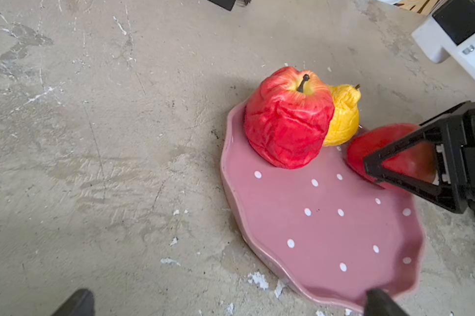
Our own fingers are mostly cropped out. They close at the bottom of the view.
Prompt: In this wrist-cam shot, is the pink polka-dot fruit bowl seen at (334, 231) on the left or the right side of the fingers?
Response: right

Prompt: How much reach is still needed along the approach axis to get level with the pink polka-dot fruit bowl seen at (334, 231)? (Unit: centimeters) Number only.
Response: 14.2

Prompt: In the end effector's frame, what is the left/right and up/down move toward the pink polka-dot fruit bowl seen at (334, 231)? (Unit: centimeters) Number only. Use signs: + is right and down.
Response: 8.7, 10.9

